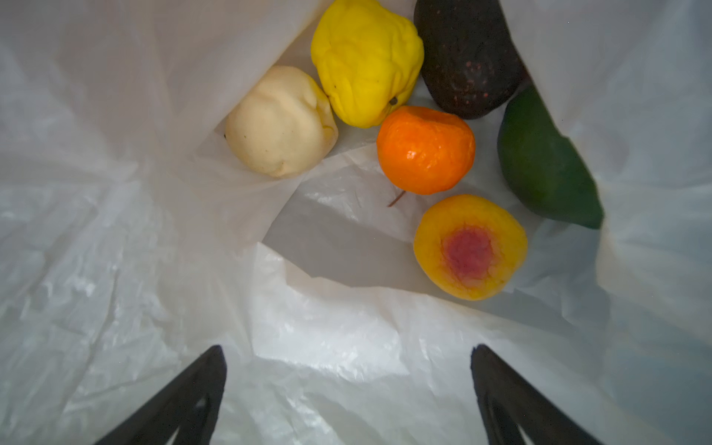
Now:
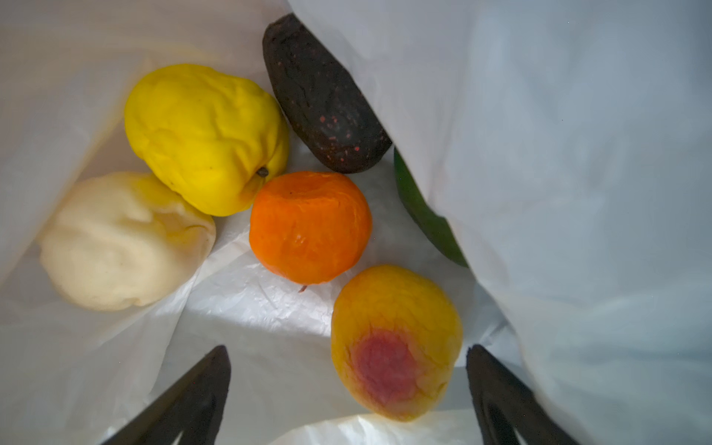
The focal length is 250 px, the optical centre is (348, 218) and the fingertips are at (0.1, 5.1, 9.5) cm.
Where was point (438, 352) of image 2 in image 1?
[510, 253]
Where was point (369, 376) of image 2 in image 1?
[455, 256]
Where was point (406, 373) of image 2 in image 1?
[483, 261]
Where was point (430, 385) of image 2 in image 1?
[497, 276]
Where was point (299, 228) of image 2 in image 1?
[432, 143]
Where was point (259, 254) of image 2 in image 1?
[389, 158]
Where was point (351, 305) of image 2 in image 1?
[449, 209]
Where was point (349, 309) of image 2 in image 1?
[447, 211]
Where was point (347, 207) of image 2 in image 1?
[467, 138]
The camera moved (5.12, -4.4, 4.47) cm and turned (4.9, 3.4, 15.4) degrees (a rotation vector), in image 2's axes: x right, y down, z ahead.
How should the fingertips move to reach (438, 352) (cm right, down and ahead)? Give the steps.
Match in image 1: (510, 253)
Lens distortion: small
Corrected for the turn = (510, 253) rotated by (-4.9, -3.4, -15.4) degrees = (497, 232)
Disparity in y = 232 − 352 = -120 px
Pixels from centre = 232 − 218 = 14 px
Depth = (focal length × move down − pixels from centre × move ahead) / disparity = (250 × (-4.4) − 14 × 4.47) / (-120) = (-1100 − 62.58) / (-120) = -1162.58 / (-120) = 9.7 cm
Right of the camera ≈ 3.5 cm
Down from the camera ≈ 4.8 cm
Offset = (right, down, depth) − fingertips = (3.5, 4.8, 9.7) − (0.1, 5.1, 9.5) = (3.4, -0.3, 0.2) cm
Between the fingers? maybe
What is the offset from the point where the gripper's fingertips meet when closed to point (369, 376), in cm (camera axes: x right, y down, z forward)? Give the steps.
Match in image 1: (455, 256)
Lens distortion: small
Corrected for the turn = (455, 256) rotated by (-4.9, -3.4, -15.4) degrees = (448, 249)
Disparity in y = 249 − 376 = -127 px
Pixels from centre = 249 − 218 = 31 px
Depth = (focal length × move down − pixels from centre × move ahead) / disparity = (250 × (-4.4) − 31 × 4.47) / (-127) = (-1100 − 138.57) / (-127) = -1238.57 / (-127) = 9.8 cm
Right of the camera ≈ 0.8 cm
Down from the camera ≈ 5.8 cm
Offset = (right, down, depth) − fingertips = (0.8, 5.8, 9.8) − (0.1, 5.1, 9.5) = (0.7, 0.7, 0.3) cm
Between the fingers? yes
